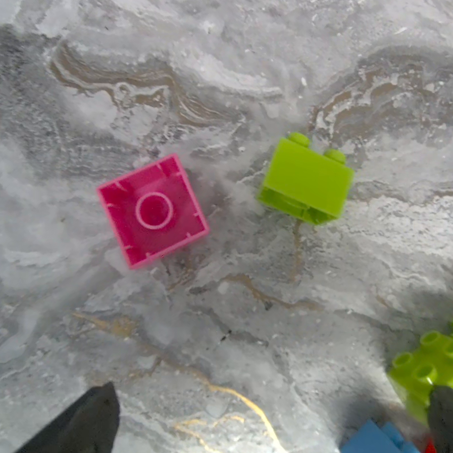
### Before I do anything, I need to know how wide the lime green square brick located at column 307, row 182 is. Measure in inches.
1.2

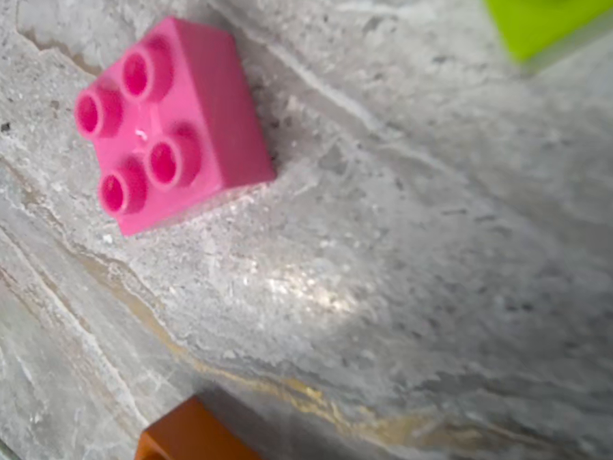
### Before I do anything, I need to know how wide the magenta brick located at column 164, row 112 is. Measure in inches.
1.4

